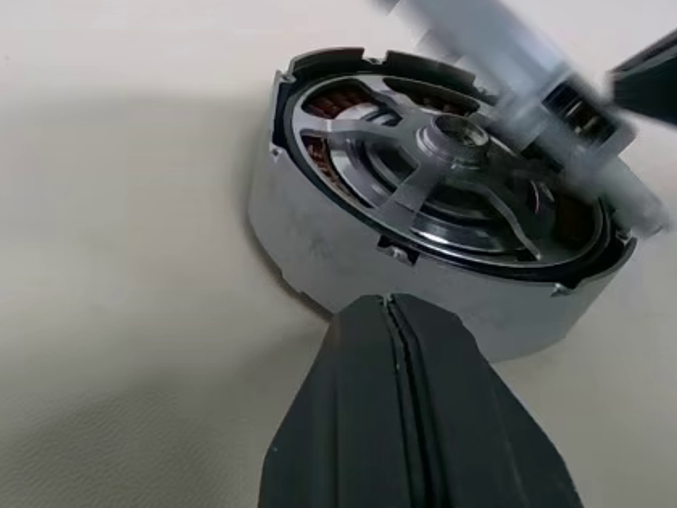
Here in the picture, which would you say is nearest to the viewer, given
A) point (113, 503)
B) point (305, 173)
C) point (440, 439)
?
point (440, 439)

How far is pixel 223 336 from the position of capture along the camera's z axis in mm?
130

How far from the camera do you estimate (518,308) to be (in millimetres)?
130

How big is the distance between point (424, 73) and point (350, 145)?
0.05 metres

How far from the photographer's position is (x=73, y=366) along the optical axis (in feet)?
0.38

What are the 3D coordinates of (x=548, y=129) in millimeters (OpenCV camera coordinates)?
(41, -24, 123)

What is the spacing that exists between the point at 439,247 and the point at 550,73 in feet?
0.13

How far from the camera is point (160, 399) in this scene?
0.374 feet

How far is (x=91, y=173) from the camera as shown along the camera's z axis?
0.16 metres

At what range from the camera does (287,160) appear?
0.425ft

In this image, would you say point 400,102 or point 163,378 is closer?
point 163,378

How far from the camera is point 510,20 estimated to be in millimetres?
120

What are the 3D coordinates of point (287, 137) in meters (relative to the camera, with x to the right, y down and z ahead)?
(-0.011, -0.025, 0.136)

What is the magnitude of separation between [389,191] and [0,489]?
0.09 meters

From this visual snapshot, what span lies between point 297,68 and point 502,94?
0.190ft

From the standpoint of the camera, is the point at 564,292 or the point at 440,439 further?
the point at 564,292

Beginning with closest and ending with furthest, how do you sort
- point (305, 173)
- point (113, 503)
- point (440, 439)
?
point (440, 439), point (113, 503), point (305, 173)

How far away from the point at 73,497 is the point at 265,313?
0.05 meters

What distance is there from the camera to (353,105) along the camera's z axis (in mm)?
158

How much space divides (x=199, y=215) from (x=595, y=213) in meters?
0.10

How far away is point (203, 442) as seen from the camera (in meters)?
0.11

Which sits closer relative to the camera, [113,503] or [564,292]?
[113,503]

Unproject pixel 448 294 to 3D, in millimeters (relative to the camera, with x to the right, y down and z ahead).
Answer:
(22, 8, 124)
